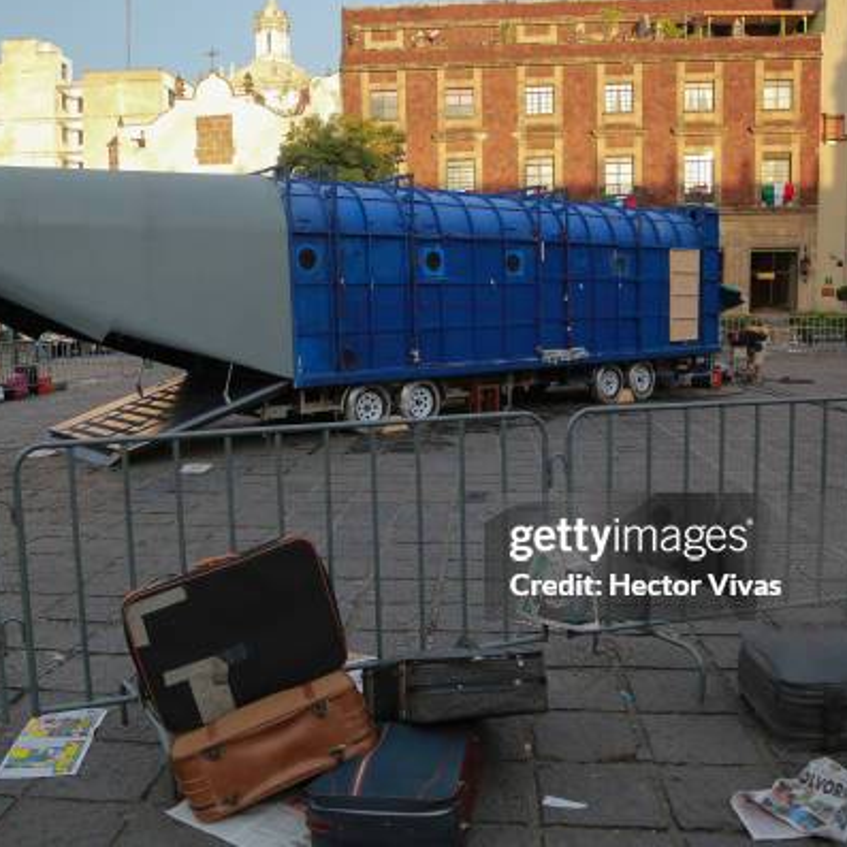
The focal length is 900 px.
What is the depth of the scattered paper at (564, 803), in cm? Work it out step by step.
Edge pixels: (541, 800), (588, 807)
Actual size ~ 16.1 cm
Size in pixels = sqrt((588 - 541)**2 + (807 - 800)**2) = 48 px
Depth = focal length * actual size / size in pixels = 900 * 16.1 / 48 = 301.9 cm
